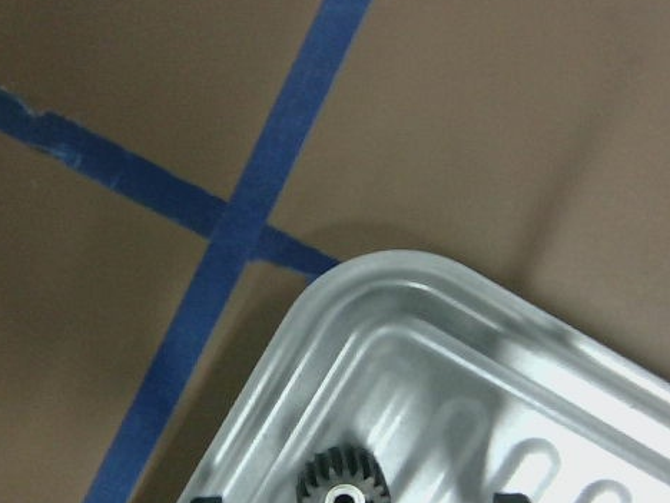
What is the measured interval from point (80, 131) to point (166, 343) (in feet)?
0.175

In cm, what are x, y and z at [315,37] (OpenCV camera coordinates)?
(-0.4, -4.7, 15.1)

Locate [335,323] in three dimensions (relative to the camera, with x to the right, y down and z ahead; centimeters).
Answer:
(0.0, 1.6, 15.0)

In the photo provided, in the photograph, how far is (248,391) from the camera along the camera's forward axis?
15.3cm

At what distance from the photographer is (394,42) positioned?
151mm

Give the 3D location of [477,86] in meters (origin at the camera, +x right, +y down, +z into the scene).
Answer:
(0.032, -0.037, 0.152)

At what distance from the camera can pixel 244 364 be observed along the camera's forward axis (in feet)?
0.521

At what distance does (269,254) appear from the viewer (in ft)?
0.512

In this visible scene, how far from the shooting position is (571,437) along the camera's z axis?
15.7 centimetres

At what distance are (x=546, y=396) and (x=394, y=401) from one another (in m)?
0.035

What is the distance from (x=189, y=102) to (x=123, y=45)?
0.019m

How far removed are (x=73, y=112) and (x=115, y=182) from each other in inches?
0.72

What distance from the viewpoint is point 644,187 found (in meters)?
0.154

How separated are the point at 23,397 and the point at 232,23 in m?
0.103

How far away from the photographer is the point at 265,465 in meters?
0.158

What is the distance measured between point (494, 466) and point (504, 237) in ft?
0.179

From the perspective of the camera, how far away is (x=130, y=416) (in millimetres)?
161

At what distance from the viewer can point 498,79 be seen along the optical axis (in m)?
0.152
